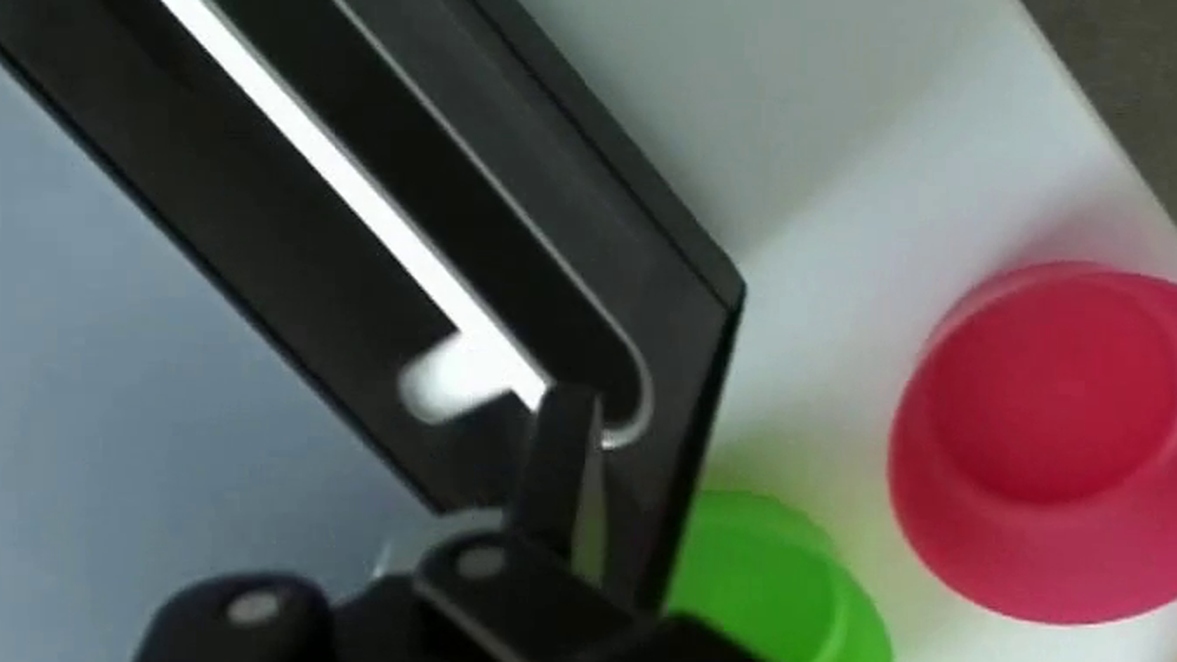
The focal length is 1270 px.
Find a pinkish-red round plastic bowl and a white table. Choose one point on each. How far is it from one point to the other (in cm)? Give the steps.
Pinkish-red round plastic bowl: at (1078, 440), depth ~ 43.0 cm
White table: at (837, 77), depth ~ 39.3 cm
Gap across the image ~ 14.4 cm
Depth gap = 43.0 - 39.3 = 3.7 cm
Distance = sqrt(gap across the image**2 + depth gap**2) = sqrt(14.4**2 + 3.7**2) = 14.9 cm
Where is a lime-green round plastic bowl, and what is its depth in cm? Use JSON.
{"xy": [801, 596], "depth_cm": 46.1}
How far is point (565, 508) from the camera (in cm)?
12.8
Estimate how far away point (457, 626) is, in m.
0.11
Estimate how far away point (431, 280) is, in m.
0.19
